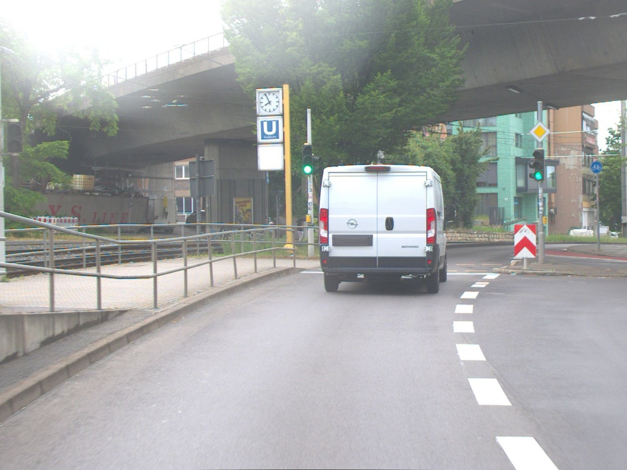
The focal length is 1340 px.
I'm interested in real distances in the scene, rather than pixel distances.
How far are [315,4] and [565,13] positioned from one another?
1284 cm

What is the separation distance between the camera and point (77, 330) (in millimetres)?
13912

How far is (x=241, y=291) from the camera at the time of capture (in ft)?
74.8

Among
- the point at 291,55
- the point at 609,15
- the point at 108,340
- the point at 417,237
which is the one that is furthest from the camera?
the point at 609,15

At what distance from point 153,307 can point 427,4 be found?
23870 mm

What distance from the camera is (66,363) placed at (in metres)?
11.9

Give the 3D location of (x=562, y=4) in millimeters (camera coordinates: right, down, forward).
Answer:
(8848, -8113, 47632)

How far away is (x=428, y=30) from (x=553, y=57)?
35.2 feet

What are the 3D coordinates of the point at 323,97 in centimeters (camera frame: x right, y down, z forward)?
(30, -387, 3802)

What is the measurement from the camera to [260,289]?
79.4ft

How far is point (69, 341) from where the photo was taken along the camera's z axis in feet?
44.0

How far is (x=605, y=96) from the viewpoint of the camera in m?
56.4

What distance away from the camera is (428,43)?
1563 inches

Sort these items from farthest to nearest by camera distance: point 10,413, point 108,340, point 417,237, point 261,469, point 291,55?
point 291,55 > point 417,237 > point 108,340 > point 10,413 > point 261,469

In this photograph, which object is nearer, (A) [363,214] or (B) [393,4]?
(A) [363,214]

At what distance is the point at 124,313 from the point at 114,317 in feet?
1.70

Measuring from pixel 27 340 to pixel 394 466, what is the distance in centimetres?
499

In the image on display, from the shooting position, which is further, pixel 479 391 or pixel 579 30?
pixel 579 30

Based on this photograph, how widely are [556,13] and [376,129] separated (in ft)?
41.6

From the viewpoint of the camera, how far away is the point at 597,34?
156 feet

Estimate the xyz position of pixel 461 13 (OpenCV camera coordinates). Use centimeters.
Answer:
(490, -725, 4431)

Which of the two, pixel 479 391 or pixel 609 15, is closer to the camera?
pixel 479 391

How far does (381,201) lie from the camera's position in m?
22.3
